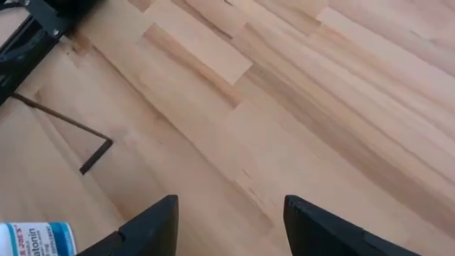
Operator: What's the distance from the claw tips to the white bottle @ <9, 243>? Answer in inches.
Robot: 6.1 inches
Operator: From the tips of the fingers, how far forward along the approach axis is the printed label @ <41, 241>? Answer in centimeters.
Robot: 6.7 centimeters
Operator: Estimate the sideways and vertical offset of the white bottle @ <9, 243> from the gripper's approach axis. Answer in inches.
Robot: 5.4 inches to the left, 2.2 inches down
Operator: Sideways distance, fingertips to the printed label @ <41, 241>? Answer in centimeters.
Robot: 12.8 centimeters to the left
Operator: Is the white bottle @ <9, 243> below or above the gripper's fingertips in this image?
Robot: below
